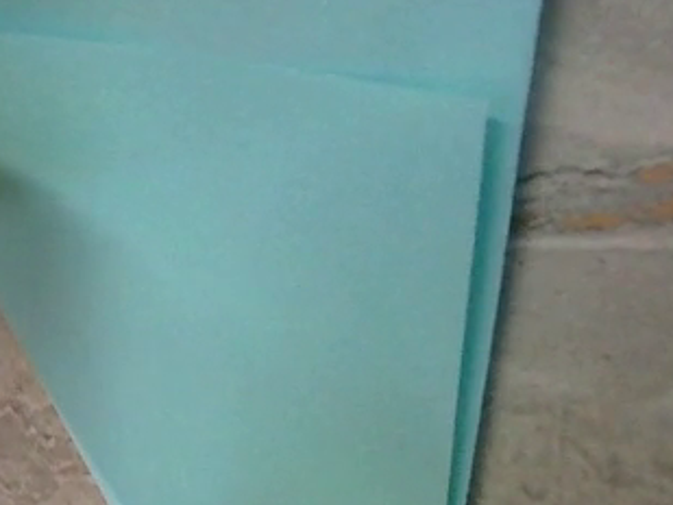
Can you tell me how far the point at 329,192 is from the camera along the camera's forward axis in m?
0.073

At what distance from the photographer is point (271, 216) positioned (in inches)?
3.03

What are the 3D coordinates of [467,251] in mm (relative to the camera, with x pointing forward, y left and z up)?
(67, -10, 0)

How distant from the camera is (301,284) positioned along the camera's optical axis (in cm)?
7.7

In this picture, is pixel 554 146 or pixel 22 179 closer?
pixel 554 146

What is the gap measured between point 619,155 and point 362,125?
19 mm

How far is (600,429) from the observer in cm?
6.6

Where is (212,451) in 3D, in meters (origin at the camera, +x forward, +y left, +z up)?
(0.088, 0.013, -0.021)

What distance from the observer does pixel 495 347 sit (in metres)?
0.069

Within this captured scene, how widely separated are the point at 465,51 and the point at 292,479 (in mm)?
43

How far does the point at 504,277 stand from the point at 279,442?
2.9 centimetres

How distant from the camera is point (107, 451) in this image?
0.329ft

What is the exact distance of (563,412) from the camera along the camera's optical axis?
2.63 inches

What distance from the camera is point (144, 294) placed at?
8.9cm

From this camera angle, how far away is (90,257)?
93mm

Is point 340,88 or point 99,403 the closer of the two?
point 340,88

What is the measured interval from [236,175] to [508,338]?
0.093 ft

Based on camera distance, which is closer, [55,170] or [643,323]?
[643,323]

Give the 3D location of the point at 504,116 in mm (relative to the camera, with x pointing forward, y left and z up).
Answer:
(64, -12, 10)
